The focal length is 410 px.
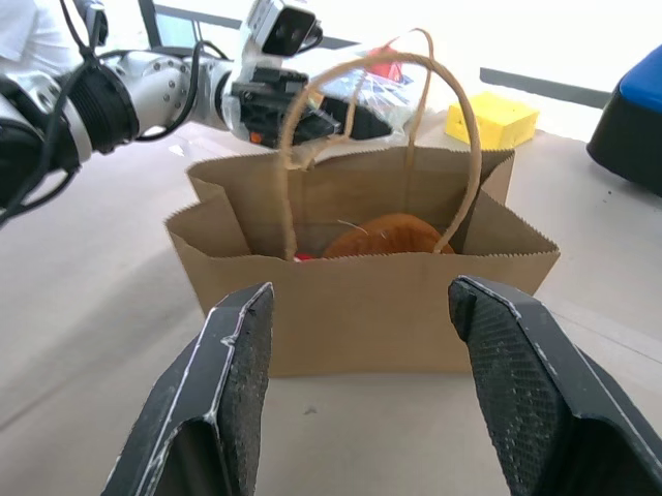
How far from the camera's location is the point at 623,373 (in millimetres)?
297

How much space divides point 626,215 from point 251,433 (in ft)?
1.71

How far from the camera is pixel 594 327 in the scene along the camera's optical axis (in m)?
0.33

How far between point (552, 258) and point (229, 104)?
25.9 centimetres

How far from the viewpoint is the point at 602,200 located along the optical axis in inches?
18.81

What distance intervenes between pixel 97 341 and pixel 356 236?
230 mm

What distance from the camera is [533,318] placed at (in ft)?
0.23

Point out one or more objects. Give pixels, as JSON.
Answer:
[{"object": "bag", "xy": [361, 279]}]

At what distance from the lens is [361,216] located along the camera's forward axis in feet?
1.09

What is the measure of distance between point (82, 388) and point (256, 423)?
291mm

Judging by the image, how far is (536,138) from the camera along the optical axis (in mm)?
606

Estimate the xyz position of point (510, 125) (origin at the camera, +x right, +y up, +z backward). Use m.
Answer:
(0.240, 0.159, -0.528)

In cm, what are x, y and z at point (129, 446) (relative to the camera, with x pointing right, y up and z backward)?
(-2.7, -2.8, -5.7)

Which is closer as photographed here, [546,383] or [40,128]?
[546,383]

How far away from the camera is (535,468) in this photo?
65 millimetres

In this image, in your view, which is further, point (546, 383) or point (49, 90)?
point (49, 90)

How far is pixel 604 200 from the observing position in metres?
0.48
